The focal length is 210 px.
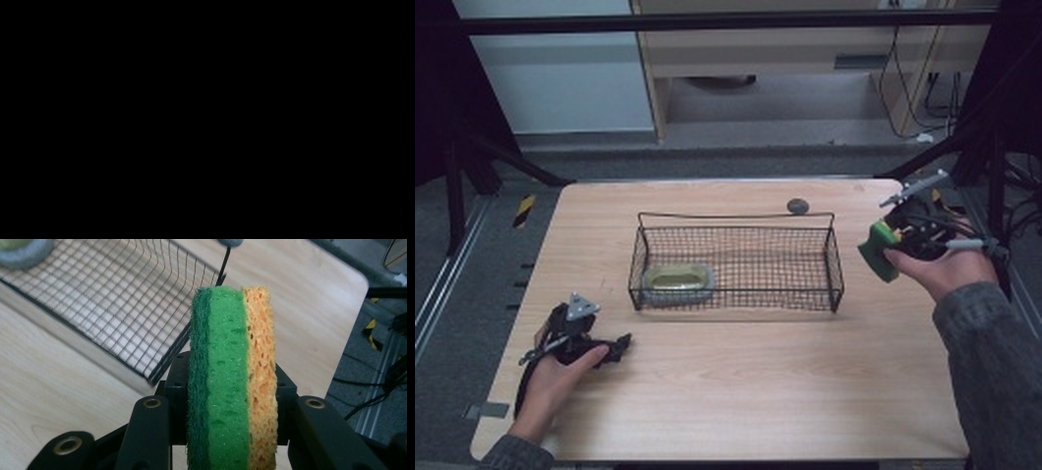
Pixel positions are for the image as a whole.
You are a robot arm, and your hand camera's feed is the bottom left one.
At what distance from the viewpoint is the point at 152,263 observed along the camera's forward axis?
0.312 meters

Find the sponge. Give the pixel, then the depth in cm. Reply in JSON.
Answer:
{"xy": [231, 384], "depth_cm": 6.3}

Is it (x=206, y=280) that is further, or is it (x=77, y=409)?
(x=206, y=280)

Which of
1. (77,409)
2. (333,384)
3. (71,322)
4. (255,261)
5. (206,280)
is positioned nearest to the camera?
(77,409)

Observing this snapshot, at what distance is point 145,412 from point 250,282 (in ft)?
1.006

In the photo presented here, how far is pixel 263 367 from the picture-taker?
2.55 inches

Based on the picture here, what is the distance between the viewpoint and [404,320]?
3.359 feet

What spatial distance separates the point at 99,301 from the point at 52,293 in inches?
2.37

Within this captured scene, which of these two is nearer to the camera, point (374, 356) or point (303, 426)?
point (303, 426)

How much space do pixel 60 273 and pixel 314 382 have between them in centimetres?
38.3

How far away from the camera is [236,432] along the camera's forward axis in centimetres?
6.1

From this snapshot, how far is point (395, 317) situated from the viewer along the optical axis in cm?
110.2

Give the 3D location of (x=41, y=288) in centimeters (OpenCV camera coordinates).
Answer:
(-21.2, -8.7, 27.8)

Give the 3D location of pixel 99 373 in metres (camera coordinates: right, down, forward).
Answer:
(-0.128, 0.024, 0.263)

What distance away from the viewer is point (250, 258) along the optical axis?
0.343 m

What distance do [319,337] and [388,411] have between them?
987mm

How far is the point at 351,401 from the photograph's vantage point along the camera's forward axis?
0.965 metres

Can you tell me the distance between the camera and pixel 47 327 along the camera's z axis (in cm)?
26.8
